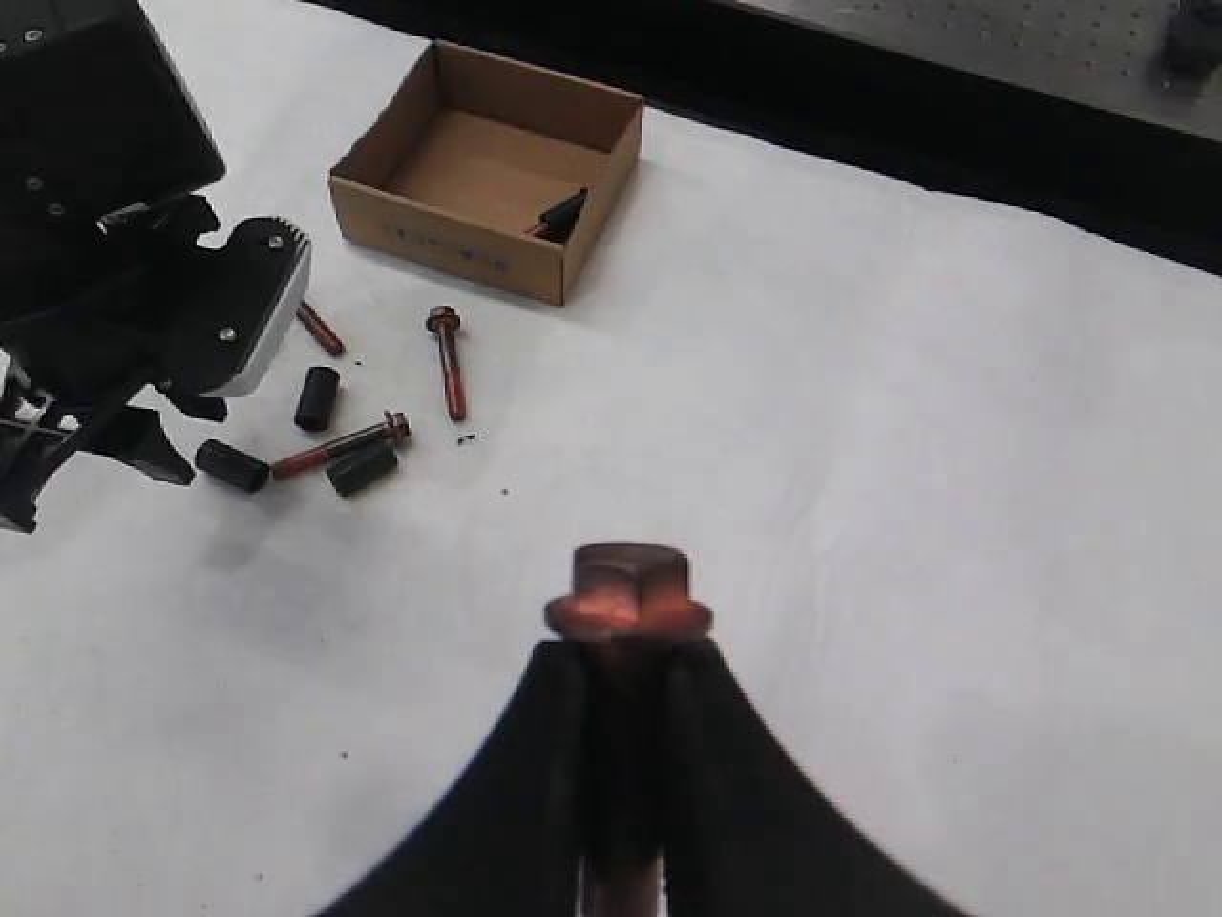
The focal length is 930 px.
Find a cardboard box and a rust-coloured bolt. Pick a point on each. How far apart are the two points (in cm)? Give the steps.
Cardboard box: pixel (485, 138), depth ≈ 63.5 cm
Rust-coloured bolt: pixel (443, 319), depth ≈ 53.8 cm
Gap across the image ≈ 13.3 cm
Depth gap = 63.5 − 53.8 = 9.7 cm
Straight-line distance = √(gap across the image² + depth gap²) = √(13.3² + 9.7²) = 16.5 cm
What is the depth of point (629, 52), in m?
0.719
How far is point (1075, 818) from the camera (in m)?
0.419
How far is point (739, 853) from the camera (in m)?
0.068
